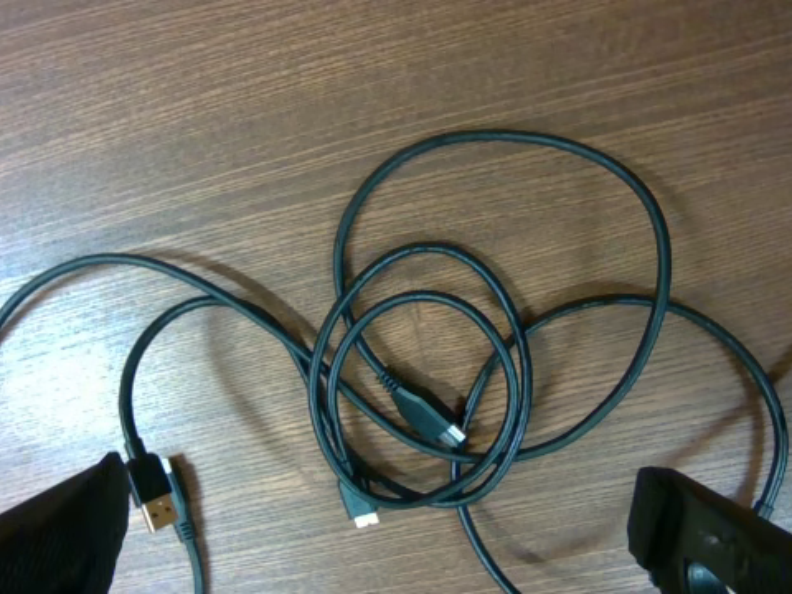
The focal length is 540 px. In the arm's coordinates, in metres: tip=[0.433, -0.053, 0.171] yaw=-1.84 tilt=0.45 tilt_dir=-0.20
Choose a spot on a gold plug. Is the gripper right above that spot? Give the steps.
Gold plug: pixel (154, 489)
Going straight down, the gripper lands at: (401, 370)
Offset right in the picture ≈ -0.126 m
Offset up in the picture ≈ -0.062 m
Picture right, in the arm's axes = (cos(yaw), sin(yaw)) = (cos(-1.84), sin(-1.84)) = (-0.266, -0.964)
Picture up, in the arm's axes = (-sin(yaw), cos(yaw)) = (0.964, -0.266)
Move = offset right × picture right + offset up × picture up = -0.126 × (-0.266, -0.964) + (-0.062) × (0.964, -0.266) = (-0.026, 0.138) m
Target = tip + move = (0.433, -0.053) + (-0.026, 0.138) = (0.407, 0.085) m
Length of the move = √((-0.026)² + 0.138²) = 0.140 m
Lined up (within 0.02 m)? 0.140 ≥ 0.02, so no
